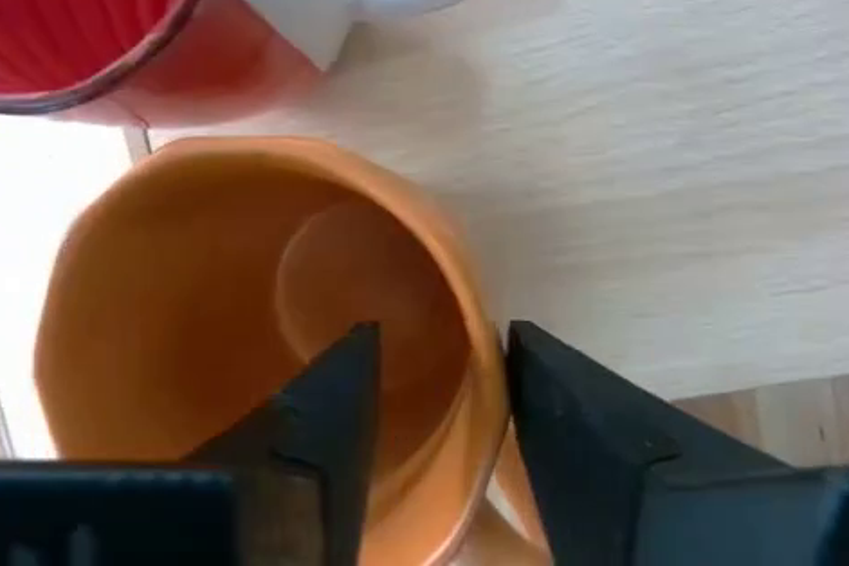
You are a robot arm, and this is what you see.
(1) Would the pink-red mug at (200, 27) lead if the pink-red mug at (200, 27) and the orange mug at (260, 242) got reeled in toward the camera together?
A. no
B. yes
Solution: B
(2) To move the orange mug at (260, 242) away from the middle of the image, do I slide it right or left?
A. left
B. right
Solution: A
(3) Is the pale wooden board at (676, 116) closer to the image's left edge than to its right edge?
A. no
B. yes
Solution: A
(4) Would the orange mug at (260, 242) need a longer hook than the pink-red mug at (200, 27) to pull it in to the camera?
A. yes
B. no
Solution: A
